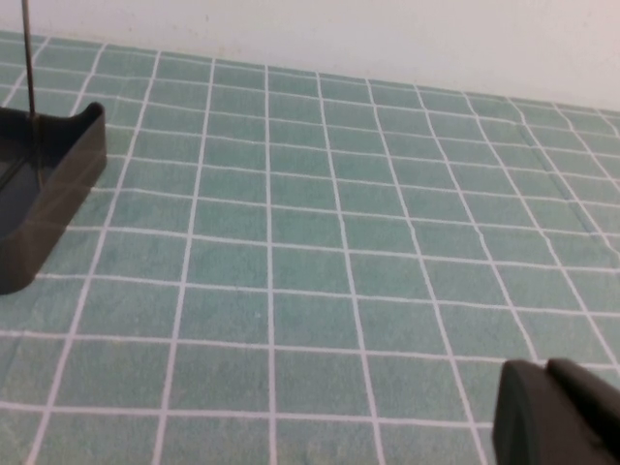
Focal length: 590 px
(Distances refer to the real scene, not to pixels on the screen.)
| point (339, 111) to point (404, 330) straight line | 25.8 centimetres |
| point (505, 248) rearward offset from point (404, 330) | 7.9 centimetres |
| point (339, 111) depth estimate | 52.8 centimetres |
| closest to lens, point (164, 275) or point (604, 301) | point (164, 275) |
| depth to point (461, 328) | 34.4 centimetres |
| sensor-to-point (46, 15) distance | 54.7 centimetres |
